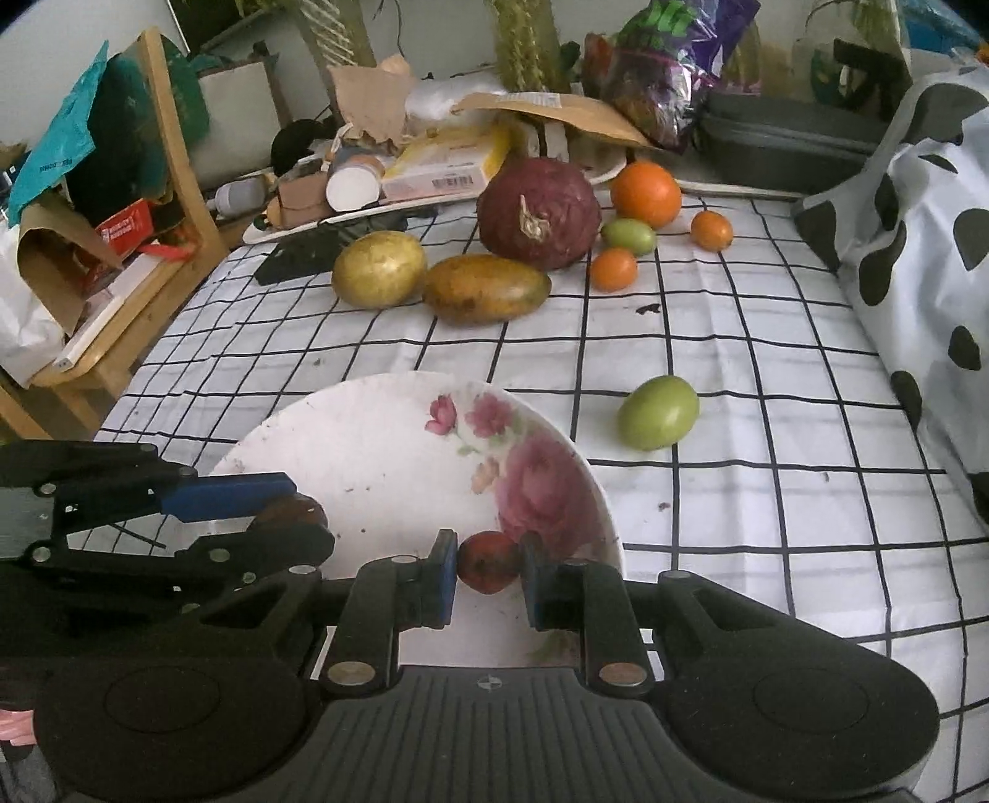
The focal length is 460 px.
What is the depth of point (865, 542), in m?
0.141
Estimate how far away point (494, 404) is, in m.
0.193
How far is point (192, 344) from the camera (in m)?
0.357
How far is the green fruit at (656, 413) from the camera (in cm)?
19.2
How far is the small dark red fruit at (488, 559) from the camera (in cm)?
13.9
